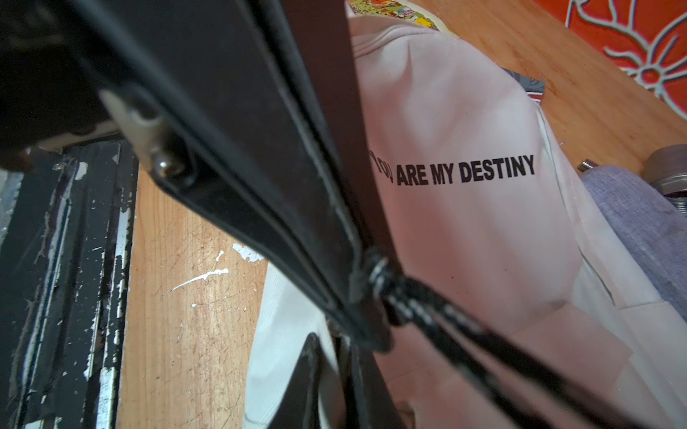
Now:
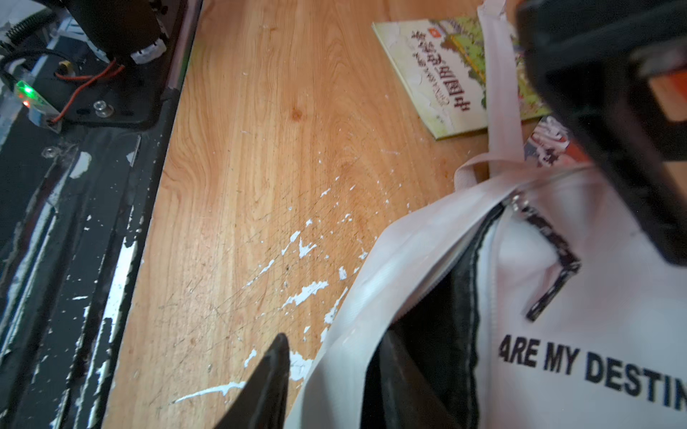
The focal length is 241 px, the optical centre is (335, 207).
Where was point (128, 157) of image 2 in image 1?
[114, 158]
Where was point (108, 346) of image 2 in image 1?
[122, 271]
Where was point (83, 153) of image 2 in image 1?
[81, 163]
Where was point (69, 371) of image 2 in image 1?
[99, 290]
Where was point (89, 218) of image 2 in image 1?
[94, 201]
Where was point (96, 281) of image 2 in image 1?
[106, 237]
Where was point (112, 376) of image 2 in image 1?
[127, 287]
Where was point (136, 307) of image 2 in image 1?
[136, 244]
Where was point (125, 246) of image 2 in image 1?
[121, 212]
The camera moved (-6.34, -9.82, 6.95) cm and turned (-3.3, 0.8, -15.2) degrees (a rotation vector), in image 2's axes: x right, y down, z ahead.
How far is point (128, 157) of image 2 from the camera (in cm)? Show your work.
In image 1: (114, 158)
Lens distortion: small
With the camera's turn undone = (114, 158) rotated by (3.3, -0.8, 15.2) degrees = (126, 84)
Parallax in y = 84 - 157 = -73 px
Pixels from centre = 84 - 207 = -123 px
Depth = (focal length × move down - pixels from centre × move ahead) / parallax = (241 × (-9.82) - (-123) × 6.95) / (-73) = (-2366.62 - (-854.85)) / (-73) = -1511.77 / (-73) = 20.7 cm
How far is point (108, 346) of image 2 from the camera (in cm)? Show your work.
In image 1: (122, 271)
Lens distortion: small, but non-square pixels can throw off triangulation
Estimated depth ≈ 15.9 cm
